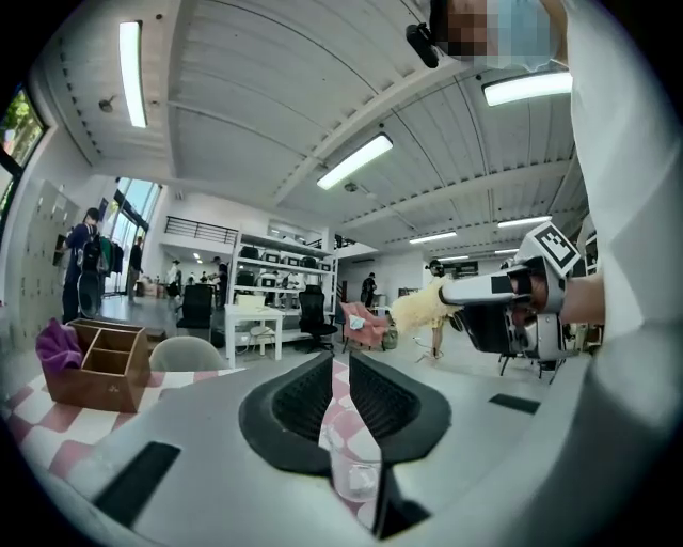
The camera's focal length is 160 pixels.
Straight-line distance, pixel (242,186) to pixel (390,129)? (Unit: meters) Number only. 2.69
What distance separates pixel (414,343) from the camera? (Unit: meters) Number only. 3.15
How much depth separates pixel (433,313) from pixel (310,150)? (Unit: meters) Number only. 1.71
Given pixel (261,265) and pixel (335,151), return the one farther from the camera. pixel (261,265)
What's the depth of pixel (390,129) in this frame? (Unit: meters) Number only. 1.49
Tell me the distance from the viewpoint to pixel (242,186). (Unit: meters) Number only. 2.56
